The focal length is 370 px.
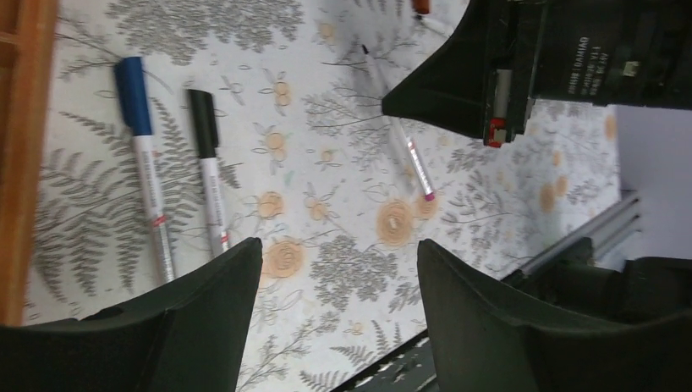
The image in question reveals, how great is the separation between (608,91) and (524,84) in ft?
0.132

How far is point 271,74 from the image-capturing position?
24.6 centimetres

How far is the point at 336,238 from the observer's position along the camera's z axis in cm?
28.0

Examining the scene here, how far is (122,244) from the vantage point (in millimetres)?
199

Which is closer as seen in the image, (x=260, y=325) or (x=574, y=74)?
(x=574, y=74)

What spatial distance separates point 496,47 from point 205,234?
7.81 inches

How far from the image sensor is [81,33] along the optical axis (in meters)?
0.186

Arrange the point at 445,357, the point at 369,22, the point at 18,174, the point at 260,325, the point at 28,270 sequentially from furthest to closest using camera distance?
the point at 369,22
the point at 260,325
the point at 28,270
the point at 18,174
the point at 445,357

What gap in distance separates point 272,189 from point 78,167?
109 millimetres

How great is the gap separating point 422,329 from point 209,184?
0.773ft

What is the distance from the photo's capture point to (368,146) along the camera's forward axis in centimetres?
29.6

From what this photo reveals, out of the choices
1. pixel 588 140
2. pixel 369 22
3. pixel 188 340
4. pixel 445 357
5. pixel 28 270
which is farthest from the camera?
pixel 588 140

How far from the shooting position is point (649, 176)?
2.038ft

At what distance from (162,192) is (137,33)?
8.9 cm

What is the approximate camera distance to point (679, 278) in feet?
1.186

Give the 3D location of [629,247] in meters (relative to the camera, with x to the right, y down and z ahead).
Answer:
(0.496, 0.090, 0.630)

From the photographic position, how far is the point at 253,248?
0.134 meters

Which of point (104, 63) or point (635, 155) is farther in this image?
point (635, 155)

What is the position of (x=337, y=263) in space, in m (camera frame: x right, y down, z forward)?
(-0.006, 0.052, 0.282)

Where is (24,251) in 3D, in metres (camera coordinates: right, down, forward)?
(-0.137, 0.024, 0.153)

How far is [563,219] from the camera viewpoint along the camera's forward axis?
0.489 meters

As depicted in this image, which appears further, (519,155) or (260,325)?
(519,155)

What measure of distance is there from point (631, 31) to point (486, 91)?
0.222 ft
